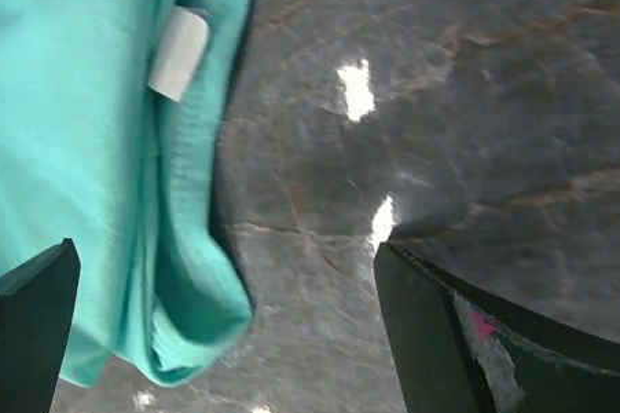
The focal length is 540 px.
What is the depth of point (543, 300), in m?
0.13
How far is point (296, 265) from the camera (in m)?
0.17
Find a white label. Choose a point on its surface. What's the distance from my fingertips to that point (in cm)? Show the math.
Where the fingertips would meet: at (226, 257), depth ≈ 14.9 cm
White label: at (183, 46), depth ≈ 15.8 cm
Forward = object depth - fingertip depth = 15.8 - 14.9 = 0.9 cm
Right of the fingertips ≈ -1.3 cm
Down from the fingertips ≈ -6.0 cm
Distance = √(forward² + right² + down²) = √(0.9² + (-1.3)² + (-6.0)²) = 6.2 cm
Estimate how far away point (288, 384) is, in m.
0.18
